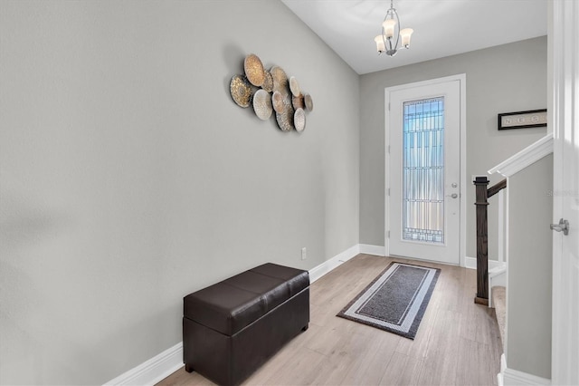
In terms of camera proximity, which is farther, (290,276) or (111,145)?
(290,276)

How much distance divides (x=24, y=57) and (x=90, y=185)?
56 cm

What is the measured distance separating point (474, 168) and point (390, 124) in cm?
122

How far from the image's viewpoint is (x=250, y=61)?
2.21m

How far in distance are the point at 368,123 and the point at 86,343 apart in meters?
4.06

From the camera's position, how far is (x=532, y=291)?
56.6 inches

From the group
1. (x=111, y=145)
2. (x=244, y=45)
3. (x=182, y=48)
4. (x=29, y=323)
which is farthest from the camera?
(x=244, y=45)

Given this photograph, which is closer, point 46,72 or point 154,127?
point 46,72

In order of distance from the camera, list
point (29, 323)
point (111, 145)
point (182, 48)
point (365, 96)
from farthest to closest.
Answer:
1. point (365, 96)
2. point (182, 48)
3. point (111, 145)
4. point (29, 323)

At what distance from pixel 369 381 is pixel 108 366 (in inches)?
54.3

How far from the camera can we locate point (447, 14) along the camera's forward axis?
2.85m

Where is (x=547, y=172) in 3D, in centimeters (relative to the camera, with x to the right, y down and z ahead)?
(127, -10, 142)

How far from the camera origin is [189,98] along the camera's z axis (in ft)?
5.92

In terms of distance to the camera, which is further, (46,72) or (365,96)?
(365,96)

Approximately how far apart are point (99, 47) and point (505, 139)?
4081mm

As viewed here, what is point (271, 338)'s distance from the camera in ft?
5.86

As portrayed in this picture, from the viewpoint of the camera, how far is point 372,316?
2.36 m

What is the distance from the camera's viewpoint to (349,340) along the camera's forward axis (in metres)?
2.04

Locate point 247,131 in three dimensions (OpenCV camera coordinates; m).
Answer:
(-0.33, -0.48, 2.25)

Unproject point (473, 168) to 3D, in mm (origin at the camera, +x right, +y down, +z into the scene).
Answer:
(2313, -301, 3609)

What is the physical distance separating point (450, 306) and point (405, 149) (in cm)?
220

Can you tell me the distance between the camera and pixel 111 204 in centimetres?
143

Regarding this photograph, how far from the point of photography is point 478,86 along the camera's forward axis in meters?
3.59
